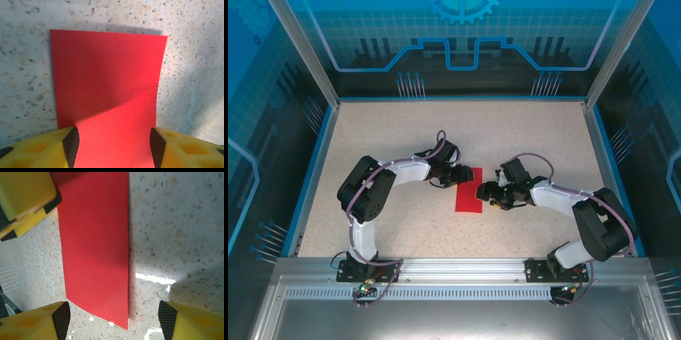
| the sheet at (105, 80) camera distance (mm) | 97 |
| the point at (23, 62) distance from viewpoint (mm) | 68 |
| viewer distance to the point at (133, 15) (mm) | 100 |
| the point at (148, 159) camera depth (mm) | 151 |
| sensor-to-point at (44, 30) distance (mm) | 70 |
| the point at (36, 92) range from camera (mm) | 74 |
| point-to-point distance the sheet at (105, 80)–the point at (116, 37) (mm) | 31 |
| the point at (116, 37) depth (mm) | 94 |
